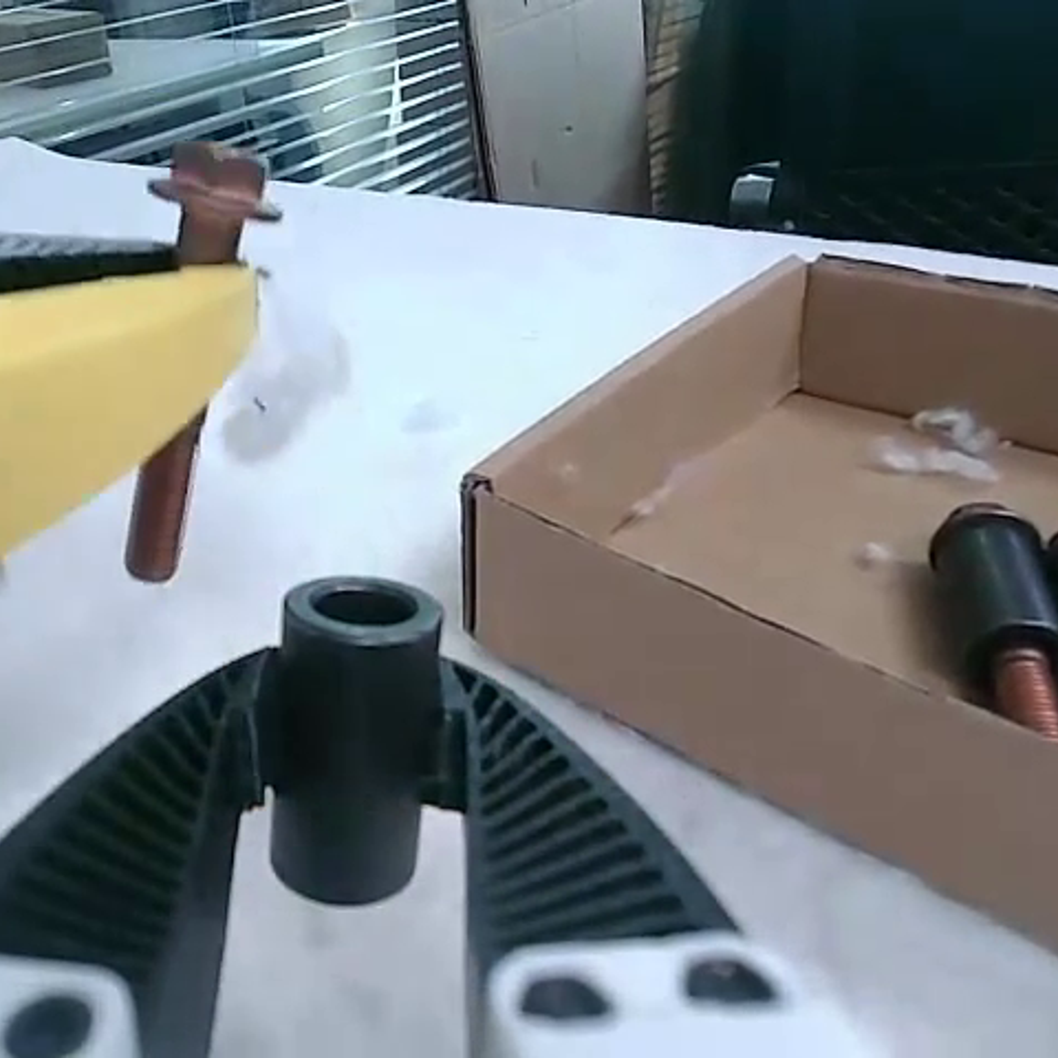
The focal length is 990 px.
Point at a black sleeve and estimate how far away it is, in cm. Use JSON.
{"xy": [358, 664], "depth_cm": 11.4}
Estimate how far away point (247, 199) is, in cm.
15.4
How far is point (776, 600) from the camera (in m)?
0.220
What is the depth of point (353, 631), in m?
0.115
